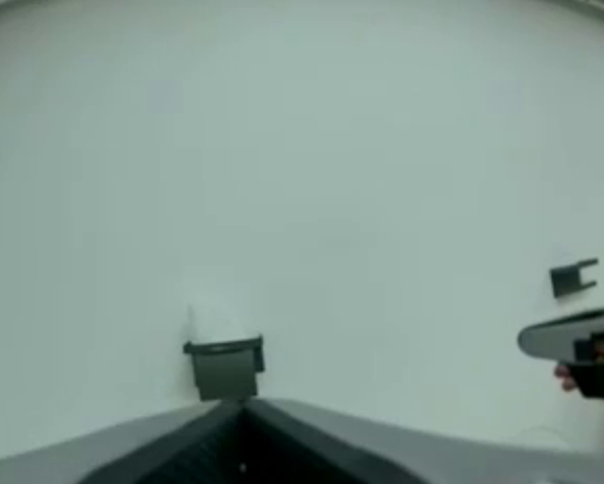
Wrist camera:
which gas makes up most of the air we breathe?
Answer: nitrogen
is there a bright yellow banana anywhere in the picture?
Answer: no, there's no banana in view.
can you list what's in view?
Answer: a pale surface, a dark boxy piece, a small dark pronged piece, a grey and black device, some fingertips, and dark gripper parts
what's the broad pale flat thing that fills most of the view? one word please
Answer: surface
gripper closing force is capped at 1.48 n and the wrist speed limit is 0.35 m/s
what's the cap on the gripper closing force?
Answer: 1.48 n
how far is the spot at pixel (226, 367) from the surface at (230, 139) in real life
Report lengths in centimeters.
Answer: 65.4 centimeters
